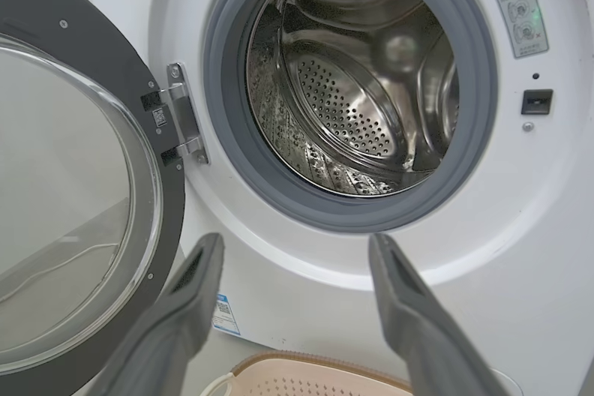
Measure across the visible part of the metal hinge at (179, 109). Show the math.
True size ~ 12.2 cm
Edges: (167, 65), (192, 155)
Size in the image = sqrt((192 - 167)**2 + (155 - 65)**2) = 93 px
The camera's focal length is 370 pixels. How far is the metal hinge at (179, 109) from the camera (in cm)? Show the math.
Depth = focal length * true size / size in the image = 370 * 12.2 / 93 = 48.5 cm
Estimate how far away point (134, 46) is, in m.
0.479
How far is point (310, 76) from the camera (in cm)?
79.9
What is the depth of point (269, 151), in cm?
56.5
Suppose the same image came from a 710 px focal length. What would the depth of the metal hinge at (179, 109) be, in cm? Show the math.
Depth = focal length * true size / size in the image = 710 * 12.2 / 93 = 93.1 cm
